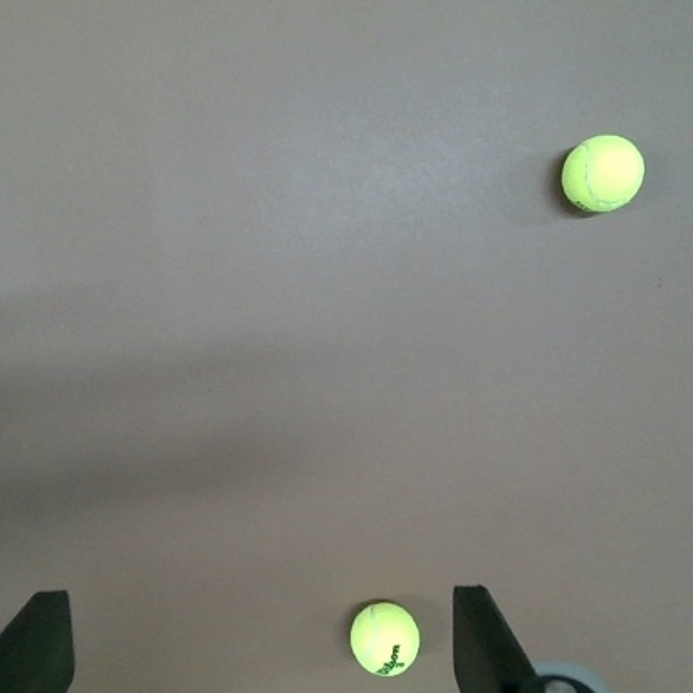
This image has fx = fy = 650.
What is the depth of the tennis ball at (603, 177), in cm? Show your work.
Actual size ≈ 6.4 cm
Edges: (603, 135), (603, 210)
Size in the image = 210 − 135 = 75 px
Distance = focal length × actual size ÷ size in the image = 650 × 6.4 ÷ 75 = 55.5 cm
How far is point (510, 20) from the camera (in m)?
0.583
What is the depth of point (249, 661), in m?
0.691
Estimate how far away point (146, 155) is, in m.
0.600
